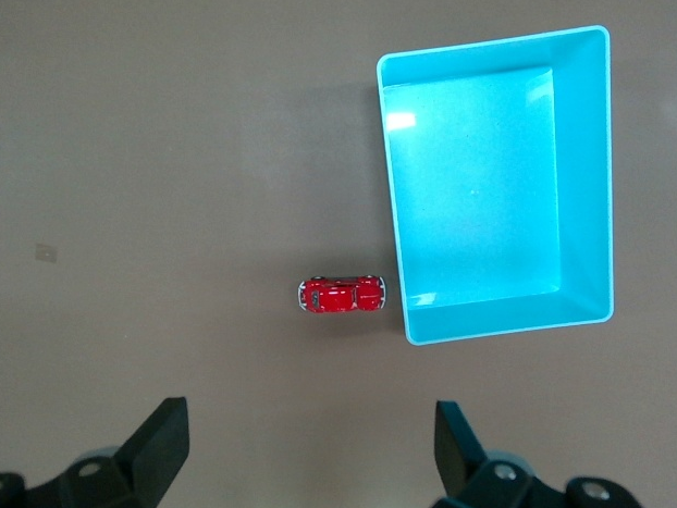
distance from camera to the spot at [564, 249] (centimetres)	54.3
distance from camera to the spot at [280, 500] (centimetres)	62.9
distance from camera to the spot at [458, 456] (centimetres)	11.6
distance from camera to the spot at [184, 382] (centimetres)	60.0
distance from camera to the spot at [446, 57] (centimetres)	45.2
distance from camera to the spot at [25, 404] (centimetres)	61.1
